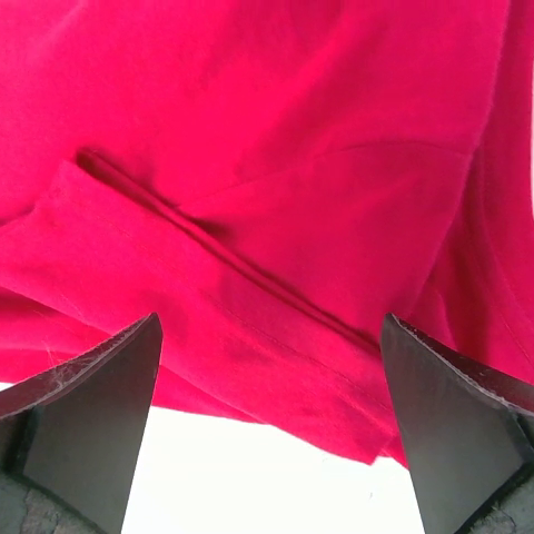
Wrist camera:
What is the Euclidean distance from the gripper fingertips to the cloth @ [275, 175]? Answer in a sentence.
Measured from the fingertips, the cloth is 0.060 m away.
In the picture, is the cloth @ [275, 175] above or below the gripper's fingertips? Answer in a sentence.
In the picture, the cloth @ [275, 175] is above the gripper's fingertips.
